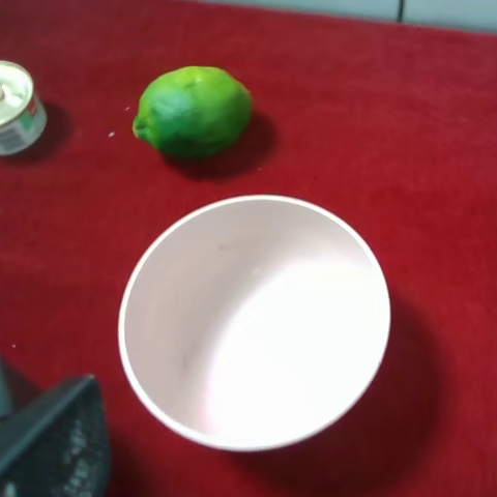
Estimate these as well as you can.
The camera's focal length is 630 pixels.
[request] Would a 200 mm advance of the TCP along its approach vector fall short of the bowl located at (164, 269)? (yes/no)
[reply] Yes
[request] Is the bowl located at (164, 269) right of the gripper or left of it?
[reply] Looks like left.
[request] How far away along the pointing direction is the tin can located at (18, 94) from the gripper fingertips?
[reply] That'd be 37.2 cm.
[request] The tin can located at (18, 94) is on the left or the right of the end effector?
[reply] Left!
